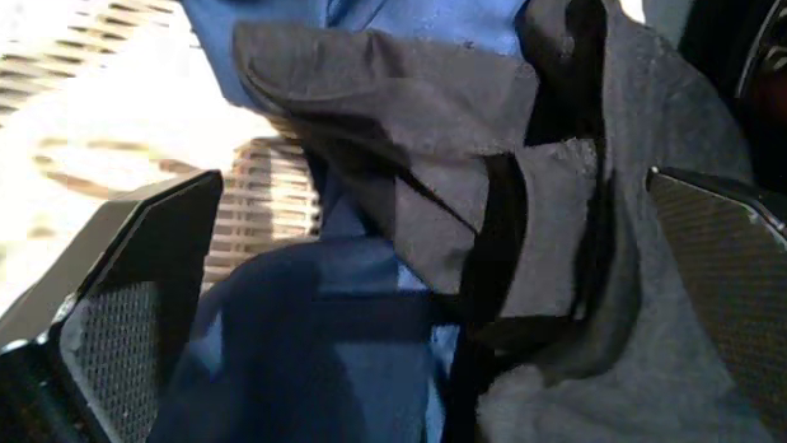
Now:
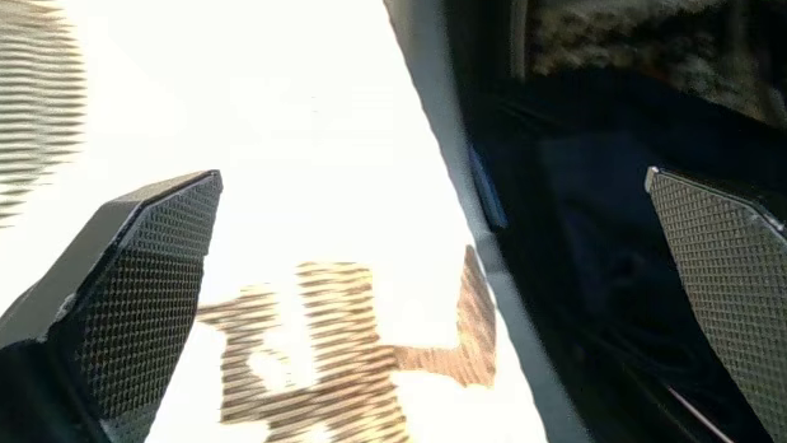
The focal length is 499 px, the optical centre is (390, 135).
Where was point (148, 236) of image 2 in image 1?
on the gripper
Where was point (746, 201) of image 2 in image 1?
on the gripper
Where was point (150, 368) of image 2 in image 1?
on the gripper
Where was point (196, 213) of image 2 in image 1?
on the gripper
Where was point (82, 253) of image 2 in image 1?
on the gripper
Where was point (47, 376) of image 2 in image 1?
on the gripper
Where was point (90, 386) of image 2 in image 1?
on the gripper
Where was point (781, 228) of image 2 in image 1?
on the gripper
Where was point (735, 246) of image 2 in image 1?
on the gripper
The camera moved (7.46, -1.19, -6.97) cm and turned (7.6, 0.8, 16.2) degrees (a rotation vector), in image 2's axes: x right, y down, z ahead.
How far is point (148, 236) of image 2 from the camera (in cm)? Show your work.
Match in image 1: it moves with the camera, so can't triangulate
Depth ~ 8.2 cm
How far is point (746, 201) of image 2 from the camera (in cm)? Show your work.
Match in image 1: it moves with the camera, so can't triangulate
Depth ~ 7.4 cm
